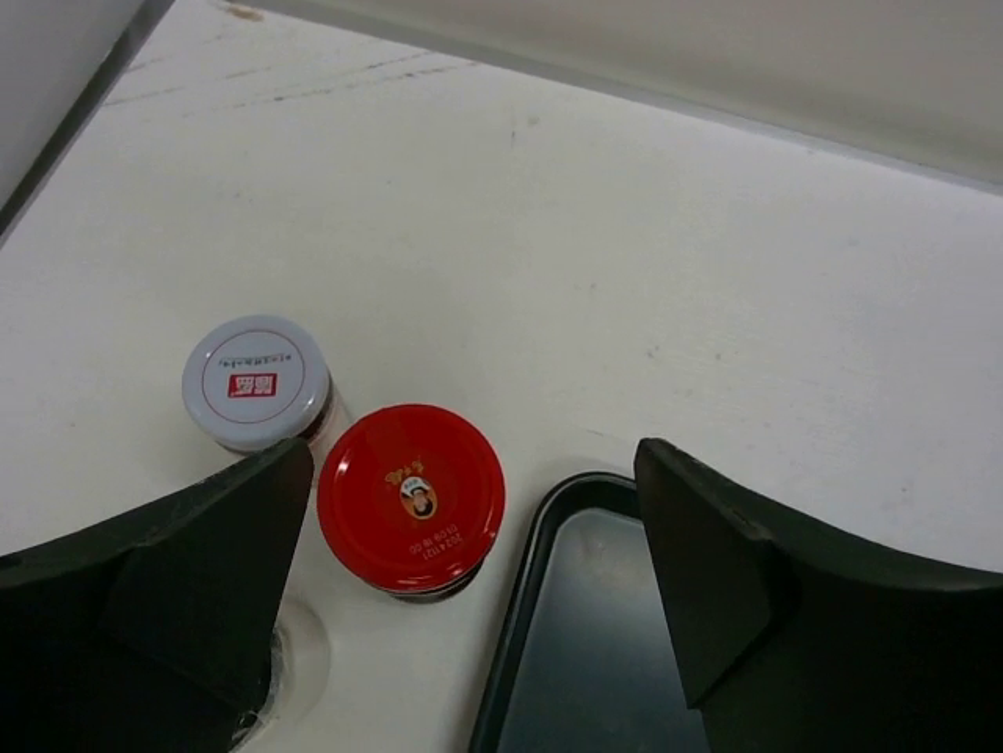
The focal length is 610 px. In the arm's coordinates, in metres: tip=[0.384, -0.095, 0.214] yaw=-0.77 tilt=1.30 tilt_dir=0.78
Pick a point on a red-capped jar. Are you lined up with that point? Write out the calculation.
Red-capped jar: at (412, 482)
Where the gripper would land if lowered vertically: (457, 512)
Error right in the picture ≈ -0.016 m
Error up in the picture ≈ 0.009 m
Picture right, in the arm's axes = (cos(yaw), sin(yaw)) = (cos(-0.77), sin(-0.77)) = (0.718, -0.696)
Picture up, in the arm's axes = (-sin(yaw), cos(yaw)) = (0.696, 0.718)
Move = error right * picture right + error up * picture up = -0.016 * (0.718, -0.696) + 0.009 * (0.696, 0.718) = (-0.005, 0.018) m
Target = tip + move = (0.384, -0.095) + (-0.005, 0.018) = (0.379, -0.077) m
Distance to move = sqrt((-0.005)^2 + 0.018^2) = 0.019 m
Lined up (within 0.02 m)? 0.019 < 0.02, so yes
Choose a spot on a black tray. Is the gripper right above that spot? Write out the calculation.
Black tray: at (583, 681)
Where the gripper would land if lowered vertically: (457, 512)
Error right in the picture ≈ 0.073 m
Error up in the picture ≈ -0.058 m
Picture right, in the arm's axes = (cos(yaw), sin(yaw)) = (cos(-0.77), sin(-0.77)) = (0.718, -0.696)
Picture up, in the arm's axes = (-sin(yaw), cos(yaw)) = (0.696, 0.718)
Move = error right * picture right + error up * picture up = 0.073 * (0.718, -0.696) + (-0.058) * (0.696, 0.718) = (0.012, -0.092) m
Target = tip + move = (0.384, -0.095) + (0.012, -0.092) = (0.396, -0.187) m
Distance to move = sqrt(0.012^2 + (-0.092)^2) = 0.093 m
Lined up (within 0.02 m)? 0.093 >= 0.02, so no
